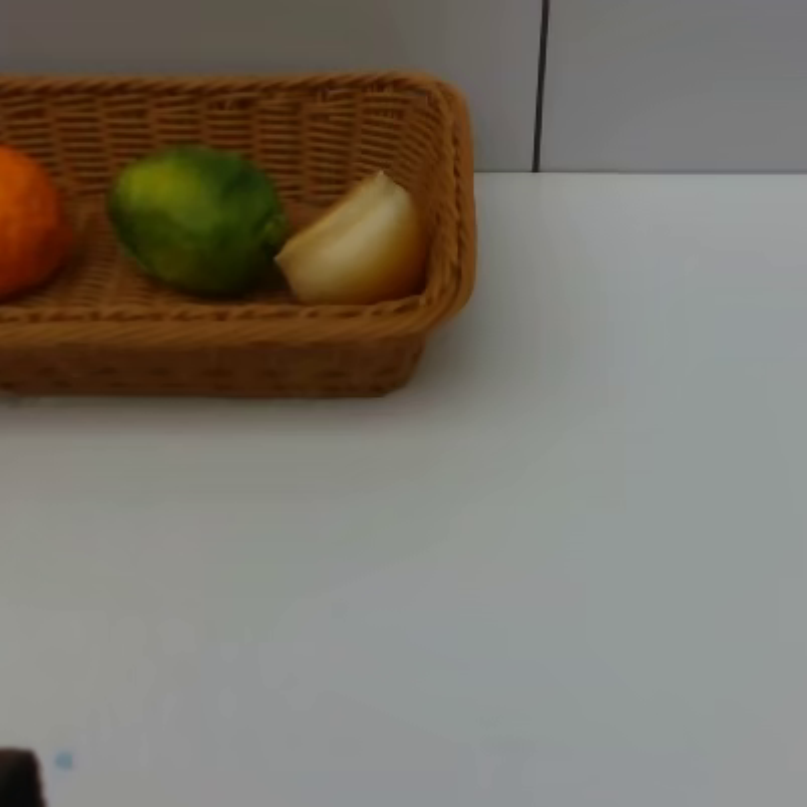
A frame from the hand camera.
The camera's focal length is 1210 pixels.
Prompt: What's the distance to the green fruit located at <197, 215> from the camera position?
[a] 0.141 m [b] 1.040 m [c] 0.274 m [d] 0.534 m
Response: d

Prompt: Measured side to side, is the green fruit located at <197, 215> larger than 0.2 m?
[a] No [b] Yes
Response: a

